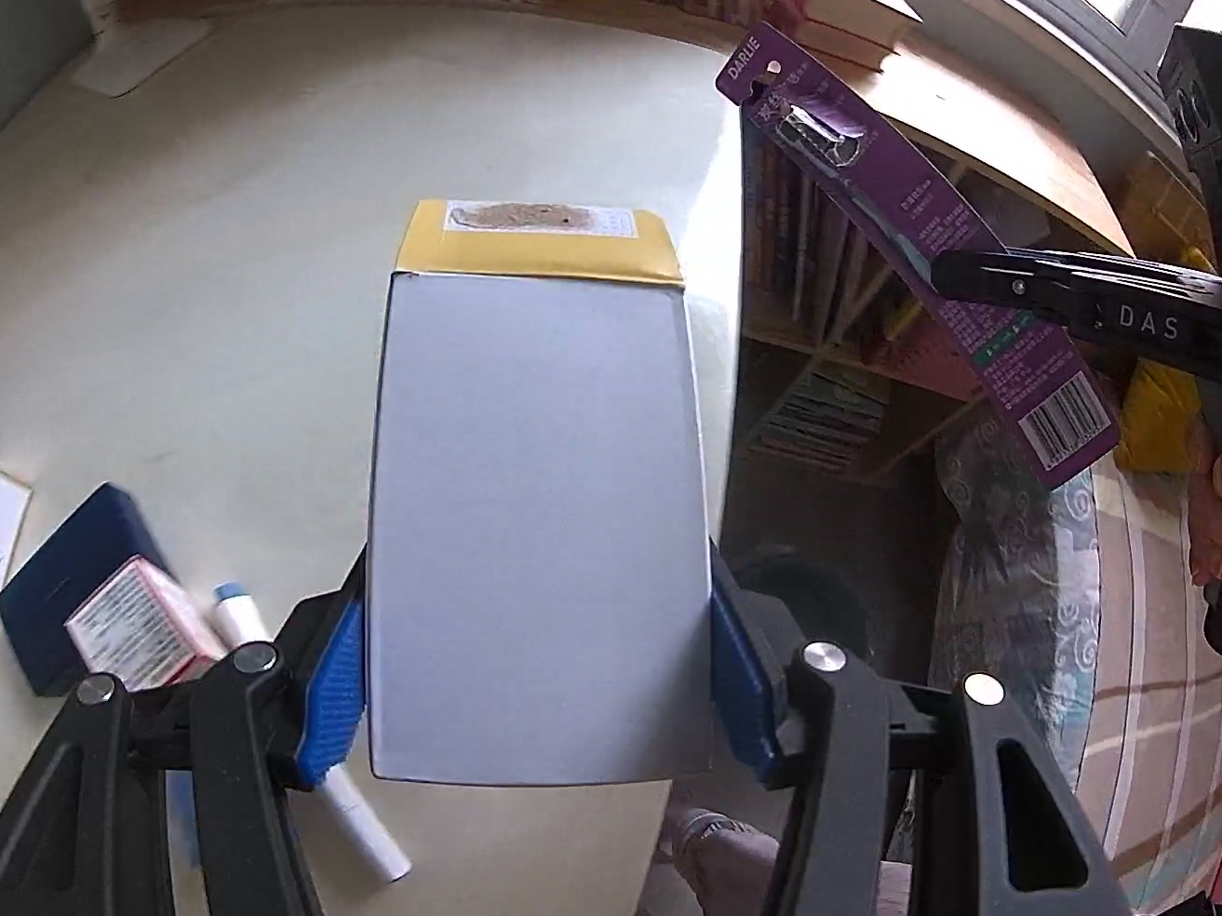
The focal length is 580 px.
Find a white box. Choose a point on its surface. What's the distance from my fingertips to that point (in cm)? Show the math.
Where the fingertips would meet: pixel (539, 565), depth ≈ 13.1 cm
White box: pixel (540, 520), depth ≈ 9.5 cm
Ahead = object depth − fingertip depth = 9.5 − 13.1 = -3.6 cm
Right of the fingertips ≈ 0.0 cm
Down from the fingertips ≈ -1.7 cm
Straight-line distance = √(ahead² + right² + down²) = √((-3.6)² + 0.0² + (-1.7)²) = 4.0 cm
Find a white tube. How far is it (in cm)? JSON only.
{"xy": [354, 814], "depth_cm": 15.1}
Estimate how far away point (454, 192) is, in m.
0.27
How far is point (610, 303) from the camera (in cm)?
10.9
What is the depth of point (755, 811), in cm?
75.8
